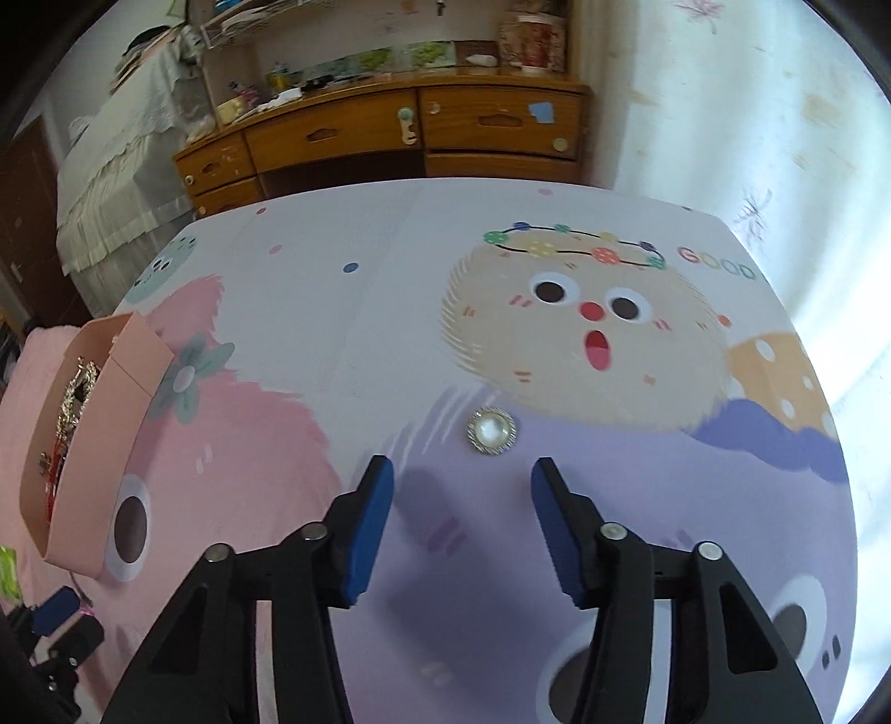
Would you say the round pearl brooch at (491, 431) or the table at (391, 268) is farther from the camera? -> the table
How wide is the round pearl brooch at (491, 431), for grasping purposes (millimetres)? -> ~20mm
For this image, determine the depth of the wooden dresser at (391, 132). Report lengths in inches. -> ~23.8in
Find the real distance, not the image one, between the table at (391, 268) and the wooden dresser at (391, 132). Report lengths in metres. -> ~0.638m
